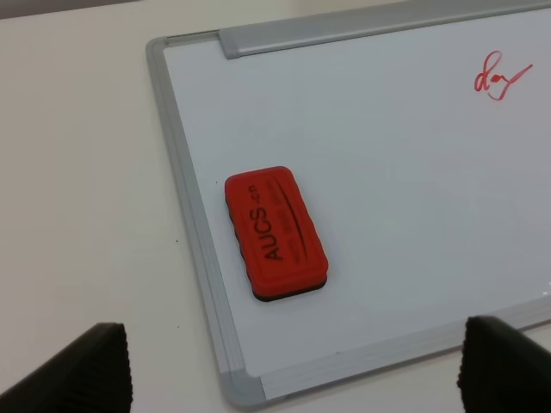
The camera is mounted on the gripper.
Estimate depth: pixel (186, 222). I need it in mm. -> approx. 423mm
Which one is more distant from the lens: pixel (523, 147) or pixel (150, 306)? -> pixel (523, 147)
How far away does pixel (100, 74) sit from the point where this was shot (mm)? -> approx. 535mm
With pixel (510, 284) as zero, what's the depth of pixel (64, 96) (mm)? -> approx. 118mm
